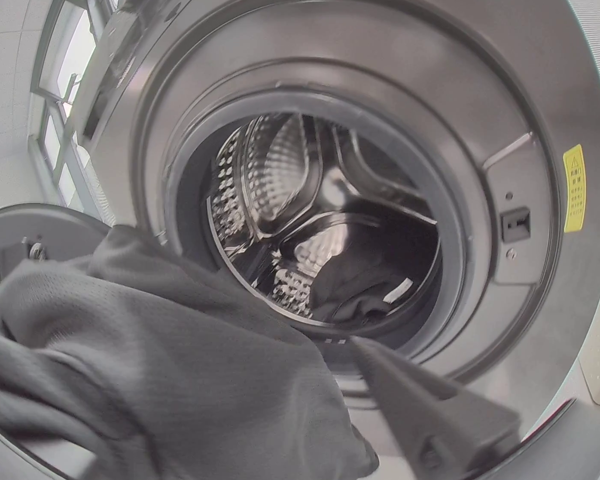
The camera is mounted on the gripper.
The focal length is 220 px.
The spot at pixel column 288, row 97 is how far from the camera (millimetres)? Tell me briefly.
Roughly 134 mm.

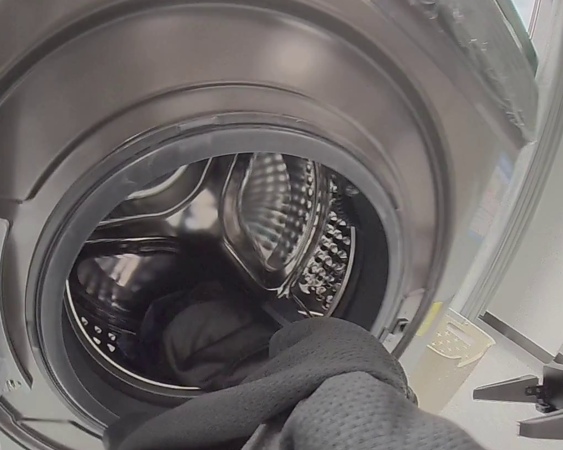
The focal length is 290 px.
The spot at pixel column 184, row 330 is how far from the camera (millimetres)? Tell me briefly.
Roughly 323 mm.

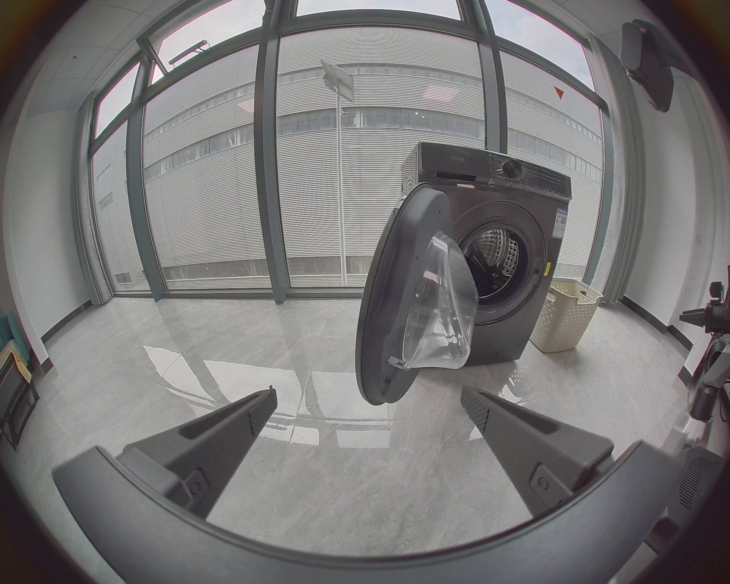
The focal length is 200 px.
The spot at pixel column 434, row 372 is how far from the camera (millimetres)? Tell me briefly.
Roughly 785 mm.

